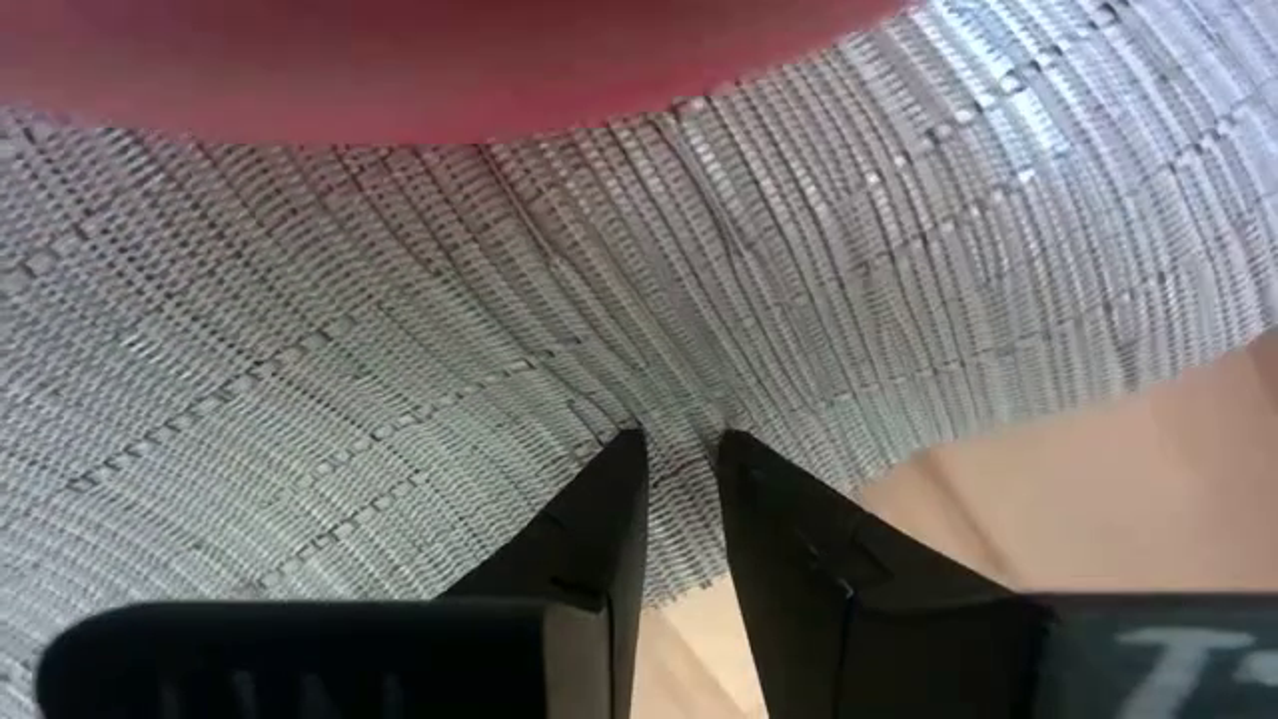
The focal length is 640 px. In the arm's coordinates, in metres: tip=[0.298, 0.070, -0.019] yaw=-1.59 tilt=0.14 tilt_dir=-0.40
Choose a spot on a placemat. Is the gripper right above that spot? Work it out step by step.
Placemat: pixel (679, 380)
Where the gripper would land: (701, 471)
Gap right in the image: about -0.005 m
Gap up in the image: about 0.018 m
Image right, in the arm's axes = (cos(yaw), sin(yaw)) = (cos(-1.59), sin(-1.59)) = (-0.019, -1.000)
Image up, in the arm's axes = (-sin(yaw), cos(yaw)) = (1.000, -0.019)
Move = gap right * image right + gap up * image up = -0.005 * (-0.019, -1.000) + 0.018 * (1.000, -0.019) = (0.018, 0.005) m
Goal = tip + move = (0.298, 0.070) + (0.018, 0.005) = (0.316, 0.075) m
Length of the move = sqrt(0.018^2 + 0.005^2) = 0.019 m
Lined up (within 0.02 m)? 0.019 < 0.02, so yes
